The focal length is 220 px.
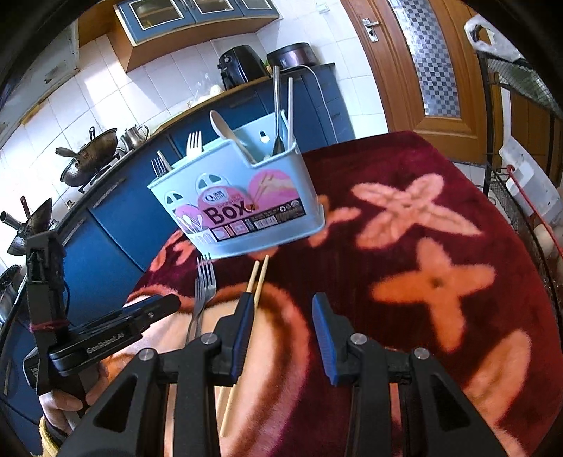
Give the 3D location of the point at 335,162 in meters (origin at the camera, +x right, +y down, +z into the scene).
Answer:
(0.100, -0.154, 0.377)

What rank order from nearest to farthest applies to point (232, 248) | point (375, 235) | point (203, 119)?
point (375, 235) → point (232, 248) → point (203, 119)

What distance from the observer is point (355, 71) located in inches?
41.27

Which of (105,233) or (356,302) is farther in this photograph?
(105,233)

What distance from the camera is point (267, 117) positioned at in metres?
0.221

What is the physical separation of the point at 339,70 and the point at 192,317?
1.654 metres

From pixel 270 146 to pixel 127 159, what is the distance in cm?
59.5

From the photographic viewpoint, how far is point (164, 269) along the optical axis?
13.45 inches

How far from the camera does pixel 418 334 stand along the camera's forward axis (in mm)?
120

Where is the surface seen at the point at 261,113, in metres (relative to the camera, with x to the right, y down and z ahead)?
(-0.095, -0.608, 0.869)

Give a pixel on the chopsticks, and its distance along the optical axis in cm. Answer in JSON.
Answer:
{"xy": [262, 279], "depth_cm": 21.9}

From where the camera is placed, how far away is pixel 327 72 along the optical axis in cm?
109.5

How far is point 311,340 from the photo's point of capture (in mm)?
155

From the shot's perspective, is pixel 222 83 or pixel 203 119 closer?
pixel 203 119

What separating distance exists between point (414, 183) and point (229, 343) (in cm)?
28.9

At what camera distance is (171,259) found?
36.2cm

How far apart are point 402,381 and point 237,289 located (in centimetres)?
19.2

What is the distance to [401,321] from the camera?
133 millimetres
